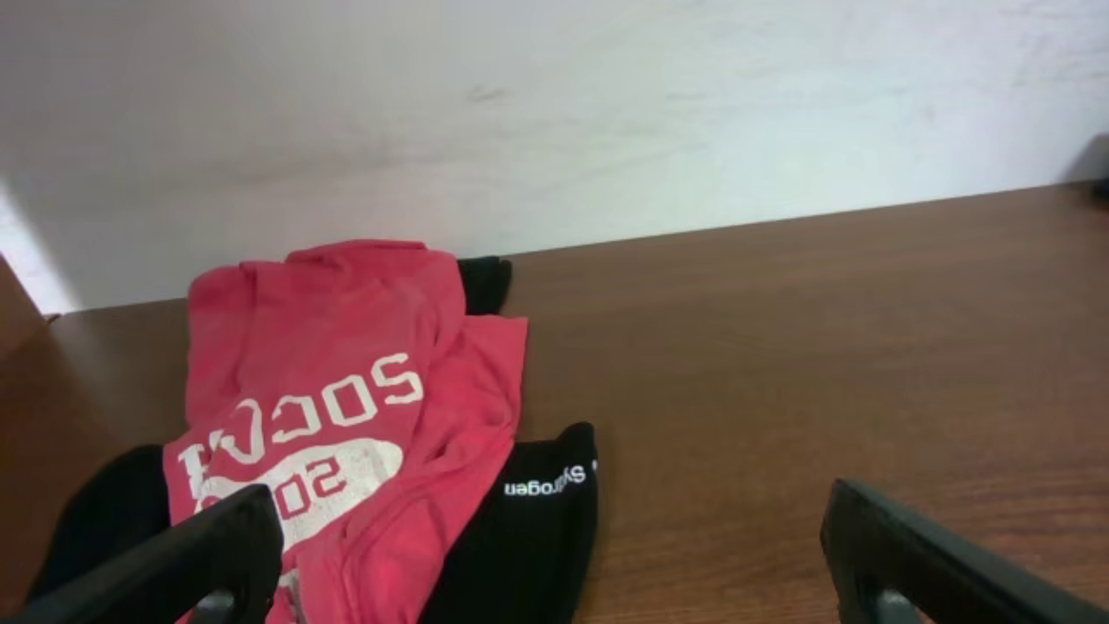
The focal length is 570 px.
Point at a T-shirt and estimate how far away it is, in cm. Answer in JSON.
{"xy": [352, 396], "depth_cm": 37.8}
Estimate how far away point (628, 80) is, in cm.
54.2
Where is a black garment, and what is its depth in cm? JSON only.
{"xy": [517, 560], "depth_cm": 27.3}
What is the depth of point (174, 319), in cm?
58.2
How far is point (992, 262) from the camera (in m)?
0.487
